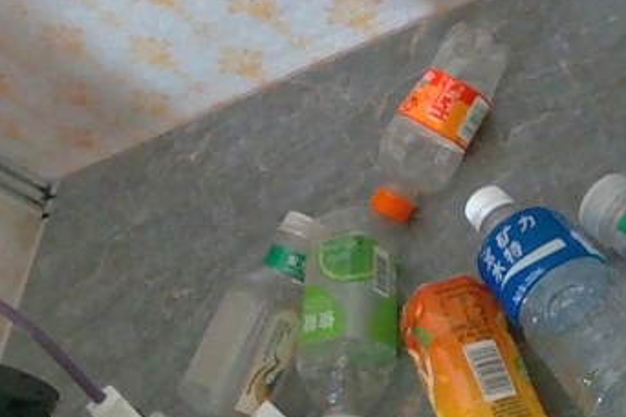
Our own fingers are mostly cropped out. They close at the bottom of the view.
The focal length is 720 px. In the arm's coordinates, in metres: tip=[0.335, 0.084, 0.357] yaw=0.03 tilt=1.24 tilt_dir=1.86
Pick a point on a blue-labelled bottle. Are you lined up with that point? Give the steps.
Blue-labelled bottle: at (610, 352)
Where the gripper would land if lowered straight down: below the image
Gap right in the image ~ -0.041 m
Gap up in the image ~ 0.113 m
Image right, in the arm's axes = (cos(yaw), sin(yaw)) = (cos(0.03), sin(0.03)) = (1.000, 0.030)
Image up, in the arm's axes = (-sin(yaw), cos(yaw)) = (-0.030, 1.000)
Move = gap right * image right + gap up * image up = -0.041 * (1.000, 0.030) + 0.113 * (-0.030, 1.000) = (-0.044, 0.112) m
Target = tip + move = (0.335, 0.084) + (-0.044, 0.112) = (0.291, 0.196) m
Distance to move = sqrt((-0.044)**2 + 0.112**2) = 0.120 m
Lined up (within 0.02 m)? 0.120 >= 0.02, so no
